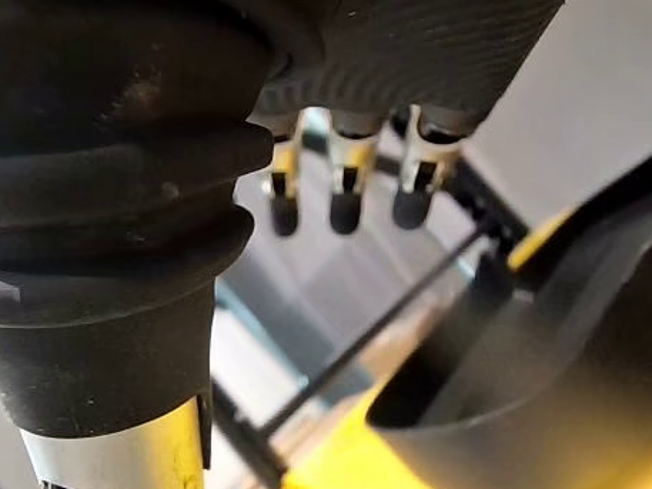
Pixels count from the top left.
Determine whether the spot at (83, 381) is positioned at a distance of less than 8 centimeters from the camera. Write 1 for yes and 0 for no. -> 1
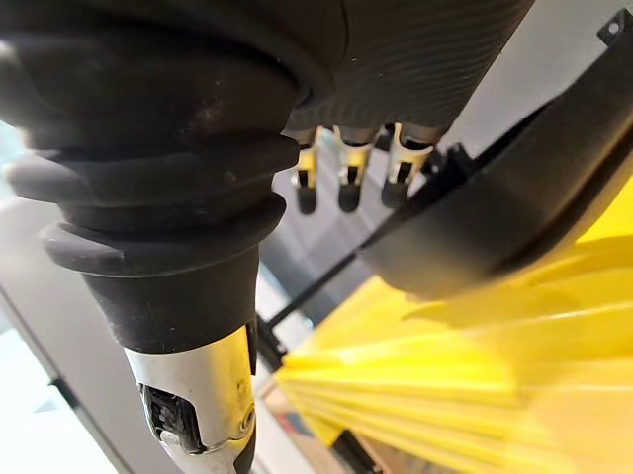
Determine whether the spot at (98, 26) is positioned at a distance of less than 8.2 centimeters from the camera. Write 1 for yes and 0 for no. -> 1
